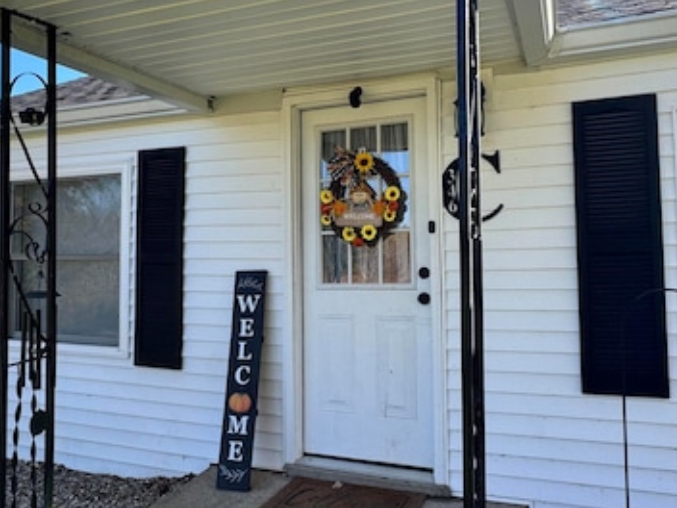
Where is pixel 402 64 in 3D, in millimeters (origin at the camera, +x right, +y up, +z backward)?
(345, 1011, -2998)

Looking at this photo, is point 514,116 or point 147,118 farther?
point 147,118

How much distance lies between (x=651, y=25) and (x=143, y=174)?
317cm

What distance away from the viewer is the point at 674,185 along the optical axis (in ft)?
8.85

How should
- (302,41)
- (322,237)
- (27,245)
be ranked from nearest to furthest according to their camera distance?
1. (302,41)
2. (322,237)
3. (27,245)

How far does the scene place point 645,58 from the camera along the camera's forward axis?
2.75 metres

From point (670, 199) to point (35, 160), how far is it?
4260mm

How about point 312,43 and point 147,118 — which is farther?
point 147,118

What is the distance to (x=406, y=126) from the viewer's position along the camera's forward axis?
3.28m

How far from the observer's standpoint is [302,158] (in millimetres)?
3519

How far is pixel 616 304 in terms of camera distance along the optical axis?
2.76 metres

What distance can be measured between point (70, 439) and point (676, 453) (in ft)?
12.6

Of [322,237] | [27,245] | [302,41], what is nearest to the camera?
[302,41]

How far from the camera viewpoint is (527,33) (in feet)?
7.92

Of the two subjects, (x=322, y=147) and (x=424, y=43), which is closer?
(x=424, y=43)

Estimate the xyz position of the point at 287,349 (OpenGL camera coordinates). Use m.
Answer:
(-0.30, -0.56, -3.45)

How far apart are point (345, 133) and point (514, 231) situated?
3.84ft

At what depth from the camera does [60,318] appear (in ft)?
14.2

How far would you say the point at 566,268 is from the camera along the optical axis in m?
2.88

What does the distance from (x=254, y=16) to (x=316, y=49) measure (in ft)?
1.54

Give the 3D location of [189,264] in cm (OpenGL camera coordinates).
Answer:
(-99, -6, -383)

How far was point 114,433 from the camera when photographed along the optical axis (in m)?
4.05

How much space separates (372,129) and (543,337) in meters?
1.51
